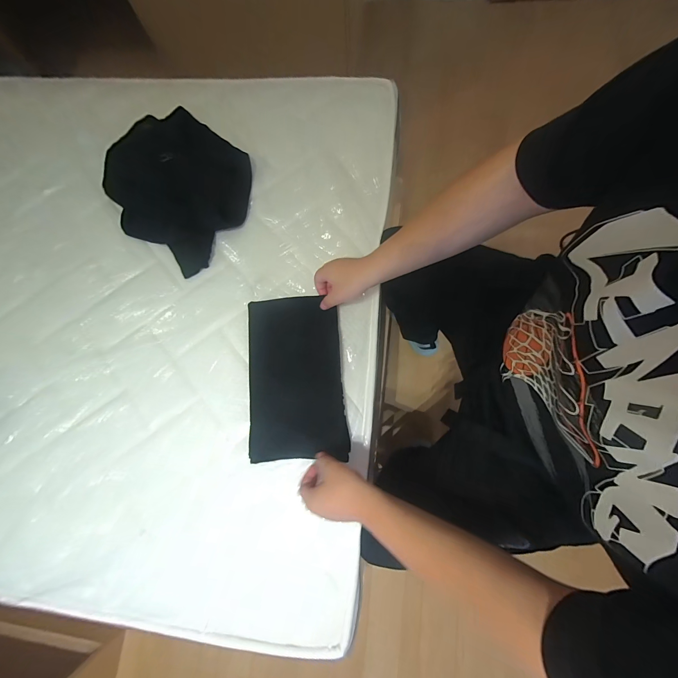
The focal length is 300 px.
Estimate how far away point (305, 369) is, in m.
0.533
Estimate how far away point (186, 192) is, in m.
0.595
